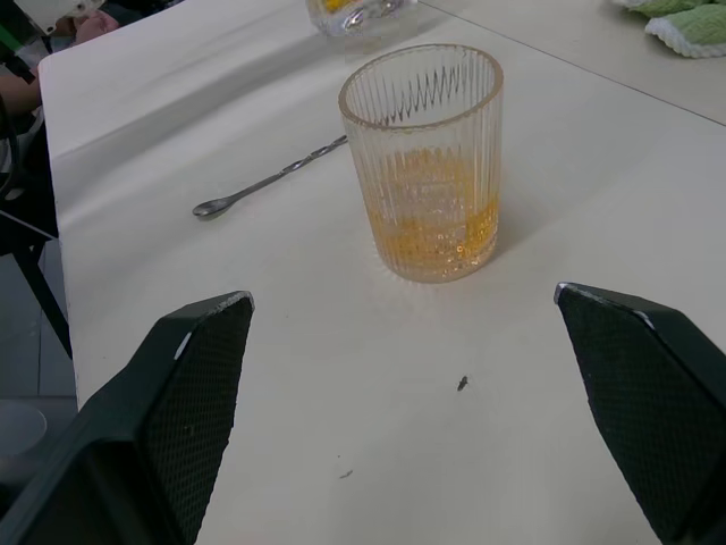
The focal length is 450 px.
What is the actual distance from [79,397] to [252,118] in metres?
0.248

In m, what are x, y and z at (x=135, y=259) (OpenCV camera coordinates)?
(-0.148, -0.006, 0.286)

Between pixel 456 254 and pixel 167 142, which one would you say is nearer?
pixel 456 254

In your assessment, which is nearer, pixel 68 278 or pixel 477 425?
pixel 477 425

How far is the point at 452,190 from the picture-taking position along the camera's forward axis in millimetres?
187

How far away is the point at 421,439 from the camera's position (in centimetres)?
18.2

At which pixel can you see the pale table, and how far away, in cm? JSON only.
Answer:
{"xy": [339, 386], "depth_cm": 20.4}

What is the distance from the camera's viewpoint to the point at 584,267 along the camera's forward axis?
0.220 m

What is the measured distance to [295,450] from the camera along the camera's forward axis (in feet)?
0.619

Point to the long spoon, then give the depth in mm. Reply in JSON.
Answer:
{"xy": [270, 182], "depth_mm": 312}

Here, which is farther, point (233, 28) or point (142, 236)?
point (233, 28)

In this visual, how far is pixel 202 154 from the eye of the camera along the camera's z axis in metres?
0.352

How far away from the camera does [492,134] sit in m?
0.179

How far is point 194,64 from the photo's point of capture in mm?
464

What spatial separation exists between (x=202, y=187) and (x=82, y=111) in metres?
0.227

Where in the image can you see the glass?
(423, 158)

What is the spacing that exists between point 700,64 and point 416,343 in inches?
11.16

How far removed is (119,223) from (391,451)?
0.252 meters

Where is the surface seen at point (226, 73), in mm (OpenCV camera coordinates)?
(-136, -193, 437)

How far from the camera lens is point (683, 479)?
6.5 cm
